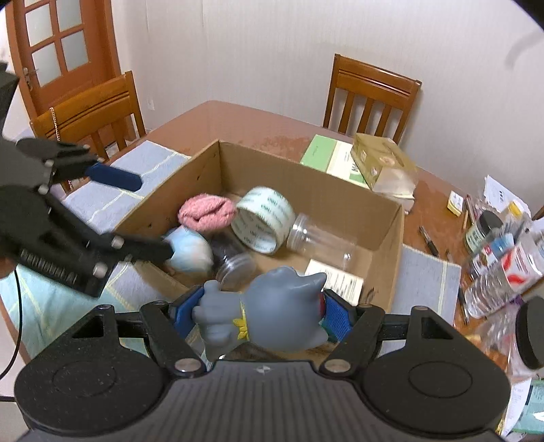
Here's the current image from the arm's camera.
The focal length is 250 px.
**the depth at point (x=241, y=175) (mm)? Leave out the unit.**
390

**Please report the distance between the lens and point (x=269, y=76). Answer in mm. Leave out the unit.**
1099

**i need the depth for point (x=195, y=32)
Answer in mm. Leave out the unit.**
1063

